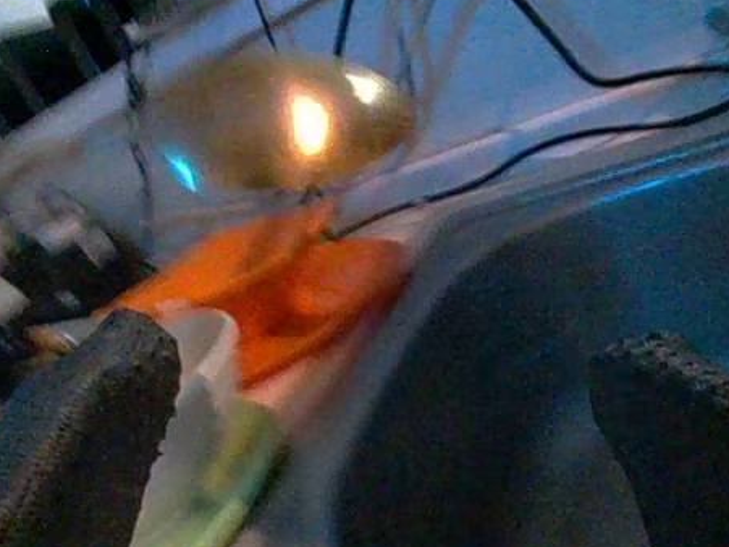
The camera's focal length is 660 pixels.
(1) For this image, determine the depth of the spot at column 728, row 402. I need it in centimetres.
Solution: The depth is 7.3 centimetres.
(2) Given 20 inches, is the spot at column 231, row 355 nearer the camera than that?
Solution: Yes.
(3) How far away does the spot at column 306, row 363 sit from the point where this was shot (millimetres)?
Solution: It's roughly 400 millimetres from the lens.
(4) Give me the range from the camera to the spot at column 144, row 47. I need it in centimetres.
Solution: Close to 61.2 centimetres.
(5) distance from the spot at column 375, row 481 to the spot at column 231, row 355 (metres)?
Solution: I get 0.091 metres.
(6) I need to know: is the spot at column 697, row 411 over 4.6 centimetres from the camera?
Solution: Yes.
